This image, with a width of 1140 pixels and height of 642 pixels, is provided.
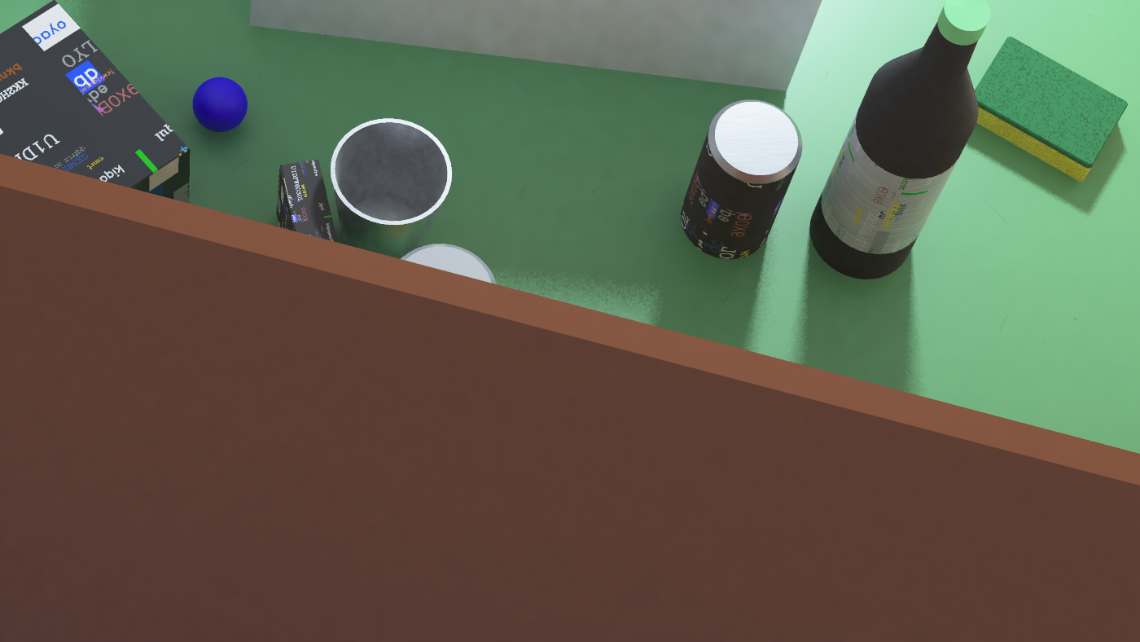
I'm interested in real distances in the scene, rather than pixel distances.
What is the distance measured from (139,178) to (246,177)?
122mm

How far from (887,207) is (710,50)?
202 millimetres

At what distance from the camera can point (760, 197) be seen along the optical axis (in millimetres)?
1910

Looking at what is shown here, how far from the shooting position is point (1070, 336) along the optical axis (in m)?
2.01

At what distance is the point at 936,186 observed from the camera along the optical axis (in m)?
1.90

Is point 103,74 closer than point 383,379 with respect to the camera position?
No

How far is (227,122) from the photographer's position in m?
1.96

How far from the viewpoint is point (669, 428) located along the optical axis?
167.2cm

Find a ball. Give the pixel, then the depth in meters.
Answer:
(220, 104), 1.957 meters

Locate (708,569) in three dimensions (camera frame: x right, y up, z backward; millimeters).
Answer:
(92, -165, -1845)

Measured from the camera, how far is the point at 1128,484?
5.253 ft

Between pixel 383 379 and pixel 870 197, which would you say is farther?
pixel 870 197

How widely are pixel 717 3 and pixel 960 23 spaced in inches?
10.35

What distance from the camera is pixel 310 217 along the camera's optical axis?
6.194 ft

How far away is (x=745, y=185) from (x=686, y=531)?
0.25 m

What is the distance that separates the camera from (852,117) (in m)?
2.06

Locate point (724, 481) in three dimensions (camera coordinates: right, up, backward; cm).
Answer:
(9.6, -9.9, -171.9)

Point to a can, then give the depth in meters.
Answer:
[740, 178], 1.890 meters
